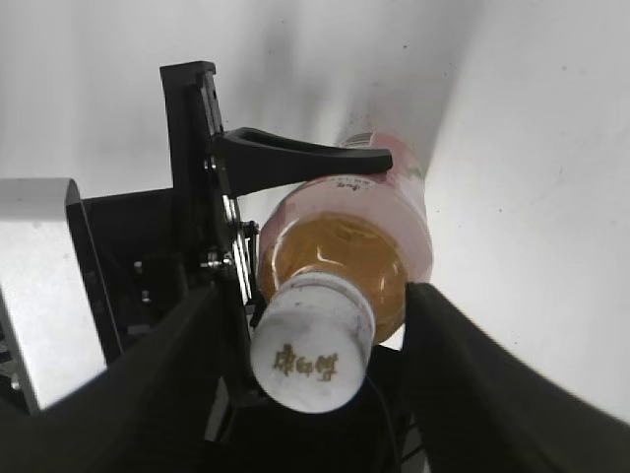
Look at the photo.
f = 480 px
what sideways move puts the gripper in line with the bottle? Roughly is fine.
Right 1 centimetre.
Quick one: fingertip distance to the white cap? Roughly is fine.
1 centimetre.
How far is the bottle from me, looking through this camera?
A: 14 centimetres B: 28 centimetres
A: 14 centimetres
